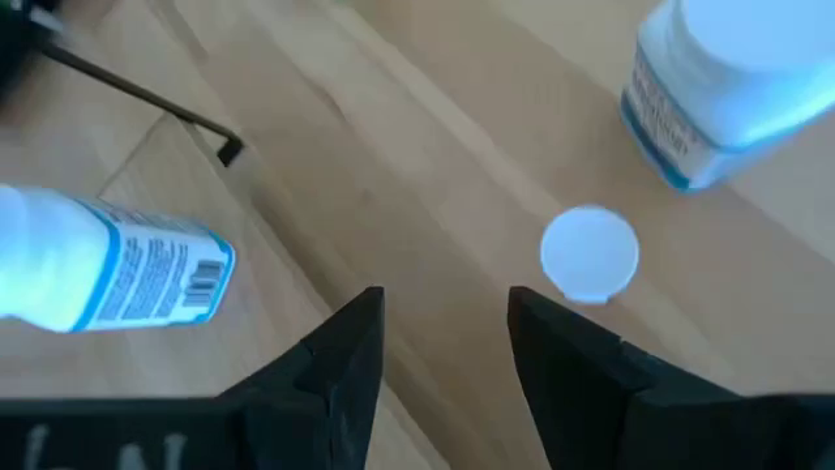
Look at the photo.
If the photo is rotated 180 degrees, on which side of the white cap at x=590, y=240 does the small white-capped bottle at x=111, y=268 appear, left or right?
right
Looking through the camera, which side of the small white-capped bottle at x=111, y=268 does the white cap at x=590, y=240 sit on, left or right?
right
